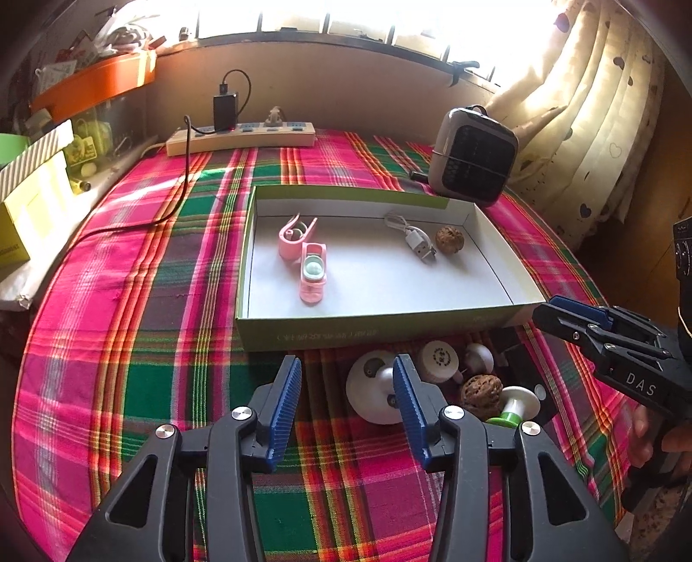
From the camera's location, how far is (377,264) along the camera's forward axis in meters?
0.223

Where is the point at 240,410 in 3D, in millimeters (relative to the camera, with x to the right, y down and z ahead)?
(-34, 38, 76)

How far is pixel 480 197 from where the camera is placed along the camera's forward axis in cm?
32.5

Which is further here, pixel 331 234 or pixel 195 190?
pixel 195 190

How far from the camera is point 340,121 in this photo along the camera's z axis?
0.498 m

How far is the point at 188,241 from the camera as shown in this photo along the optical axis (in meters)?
0.207

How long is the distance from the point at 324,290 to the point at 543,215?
79.0 cm

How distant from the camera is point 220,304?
0.173 meters

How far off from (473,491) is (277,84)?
63.0 centimetres

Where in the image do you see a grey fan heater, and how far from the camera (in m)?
[473, 158], 0.288 m

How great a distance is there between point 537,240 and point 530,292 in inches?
8.28

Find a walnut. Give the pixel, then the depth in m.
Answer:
(449, 238), 0.238 m

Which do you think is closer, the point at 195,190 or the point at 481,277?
the point at 481,277

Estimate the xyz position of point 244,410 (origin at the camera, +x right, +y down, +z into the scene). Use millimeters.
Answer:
(-33, 38, 76)

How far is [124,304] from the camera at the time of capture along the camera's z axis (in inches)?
6.09

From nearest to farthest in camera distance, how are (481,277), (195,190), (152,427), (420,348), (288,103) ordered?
(152,427), (420,348), (481,277), (195,190), (288,103)

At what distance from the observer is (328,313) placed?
182 mm

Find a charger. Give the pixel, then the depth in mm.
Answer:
[225, 111], 319 mm

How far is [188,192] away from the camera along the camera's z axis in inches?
10.09

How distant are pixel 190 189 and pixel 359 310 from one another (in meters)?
0.248

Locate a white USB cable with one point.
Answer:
(415, 238)

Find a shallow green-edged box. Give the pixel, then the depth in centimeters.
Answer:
(371, 333), 15.7 centimeters
